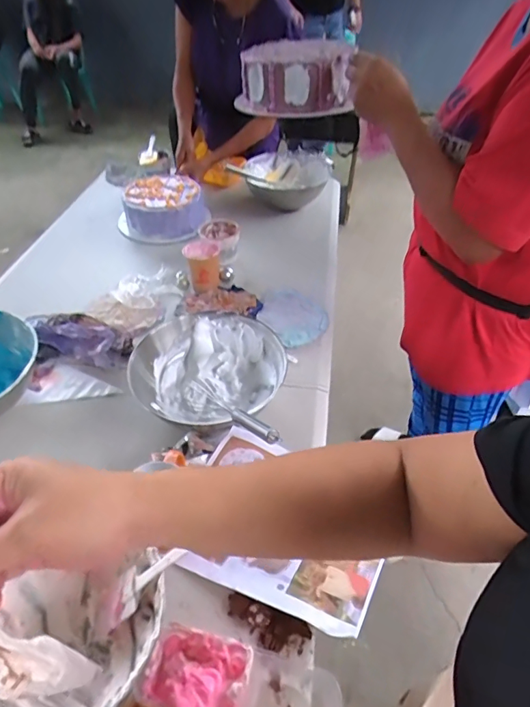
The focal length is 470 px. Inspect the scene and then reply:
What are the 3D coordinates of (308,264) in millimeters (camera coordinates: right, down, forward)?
(113, -232, 1233)

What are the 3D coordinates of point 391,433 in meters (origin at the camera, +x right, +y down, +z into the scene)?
(0.428, 0.269, 1.599)

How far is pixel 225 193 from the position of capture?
51.52 inches

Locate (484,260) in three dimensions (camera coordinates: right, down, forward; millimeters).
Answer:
(317, -134, 682)

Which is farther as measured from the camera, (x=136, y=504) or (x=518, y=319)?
(x=518, y=319)

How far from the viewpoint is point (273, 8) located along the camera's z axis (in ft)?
3.624

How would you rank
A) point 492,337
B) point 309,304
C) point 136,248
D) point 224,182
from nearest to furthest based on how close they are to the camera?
point 492,337
point 309,304
point 136,248
point 224,182

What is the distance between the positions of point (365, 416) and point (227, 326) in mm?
943

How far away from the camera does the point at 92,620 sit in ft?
1.830

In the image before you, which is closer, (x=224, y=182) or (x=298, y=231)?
(x=298, y=231)

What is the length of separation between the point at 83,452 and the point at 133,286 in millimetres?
398

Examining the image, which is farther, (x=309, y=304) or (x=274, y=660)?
(x=309, y=304)

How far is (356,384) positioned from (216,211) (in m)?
0.788

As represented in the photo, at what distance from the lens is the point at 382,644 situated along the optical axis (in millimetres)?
1132

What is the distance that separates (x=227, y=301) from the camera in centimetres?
100.2

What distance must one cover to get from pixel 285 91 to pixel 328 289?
0.504m

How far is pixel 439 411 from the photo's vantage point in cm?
97.0

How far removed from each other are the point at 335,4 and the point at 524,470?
2.760 meters

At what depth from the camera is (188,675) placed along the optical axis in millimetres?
489

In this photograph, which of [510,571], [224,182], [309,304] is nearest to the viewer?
[510,571]

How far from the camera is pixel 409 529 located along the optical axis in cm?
34.9

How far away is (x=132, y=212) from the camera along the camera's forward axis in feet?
3.851

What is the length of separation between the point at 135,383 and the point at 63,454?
0.169 metres
